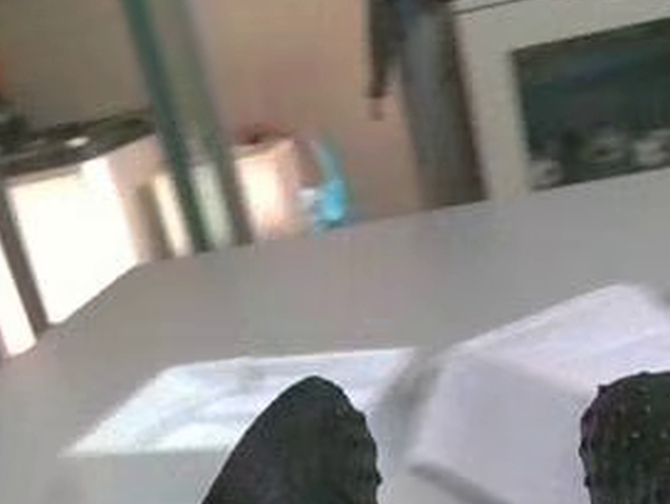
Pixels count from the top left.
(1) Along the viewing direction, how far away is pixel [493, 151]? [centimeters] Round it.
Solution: 130
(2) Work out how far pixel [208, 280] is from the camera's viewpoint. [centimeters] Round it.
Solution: 82
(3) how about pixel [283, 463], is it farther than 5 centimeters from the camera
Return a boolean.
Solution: true
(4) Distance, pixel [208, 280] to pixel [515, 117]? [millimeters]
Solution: 602
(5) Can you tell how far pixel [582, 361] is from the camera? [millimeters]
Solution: 376
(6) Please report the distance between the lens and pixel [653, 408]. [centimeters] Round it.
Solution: 9
